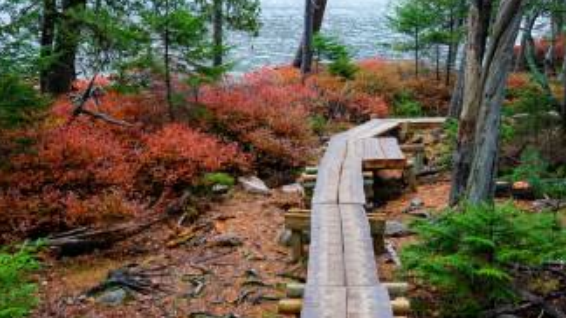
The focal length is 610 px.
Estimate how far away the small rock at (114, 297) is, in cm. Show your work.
Edges: (96, 302), (130, 293)
Actual size ≈ 34.4 cm
Apparent size = sqrt((130 - 96)^2 + (302 - 293)^2) = 35 px
Depth = focal length * actual size / apparent size = 610 * 34.4 / 35 = 599.5 cm
